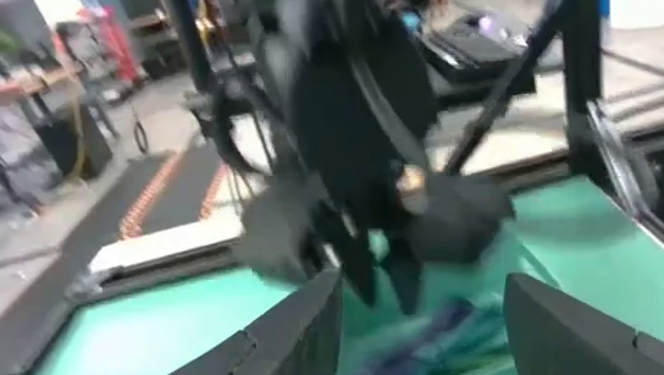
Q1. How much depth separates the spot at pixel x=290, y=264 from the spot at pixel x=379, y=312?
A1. 22.3 centimetres

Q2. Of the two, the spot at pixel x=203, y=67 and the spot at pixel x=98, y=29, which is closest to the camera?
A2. the spot at pixel x=203, y=67

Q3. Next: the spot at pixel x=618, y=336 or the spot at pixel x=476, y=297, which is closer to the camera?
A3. the spot at pixel x=618, y=336

